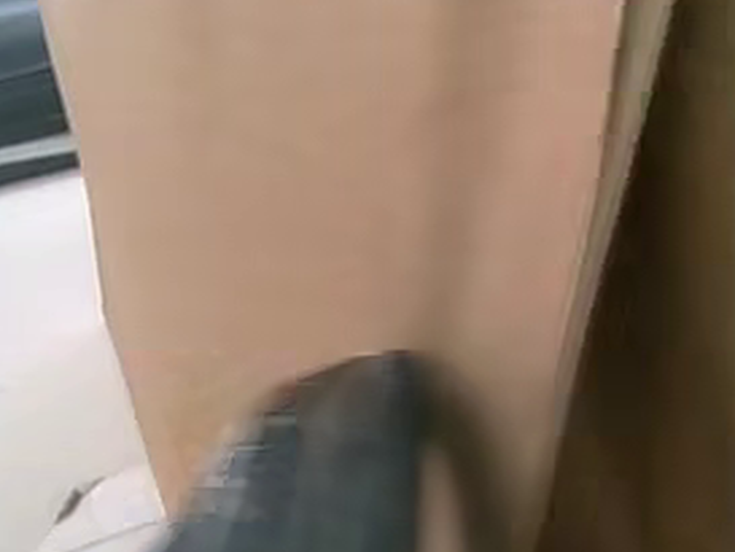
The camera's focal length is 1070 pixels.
nearest pick (pixel 176,52, pixel 615,100) = pixel 615,100
measured depth of pixel 467,262 = 88mm
camera-to-pixel 526,486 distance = 88mm
